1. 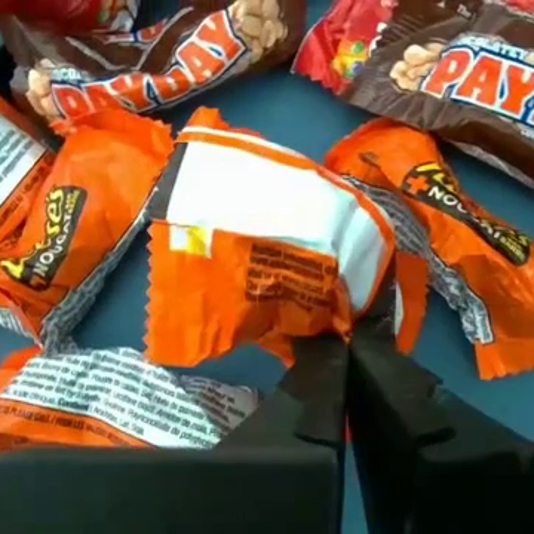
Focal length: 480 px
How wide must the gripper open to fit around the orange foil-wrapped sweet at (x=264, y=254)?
Best guess: 0.043 meters.
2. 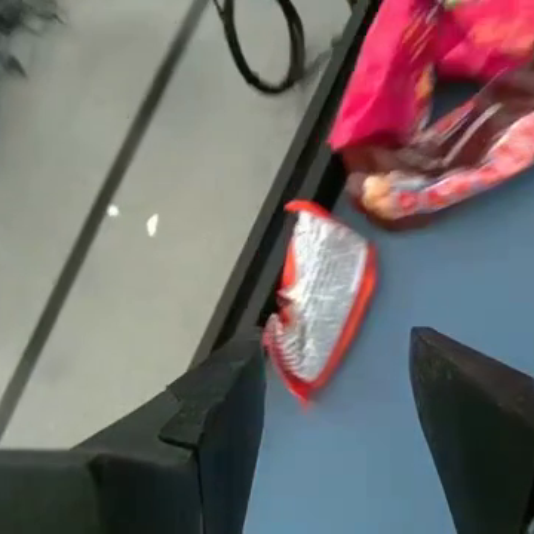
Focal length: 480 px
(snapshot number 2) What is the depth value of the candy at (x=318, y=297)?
The depth is 0.163 meters.
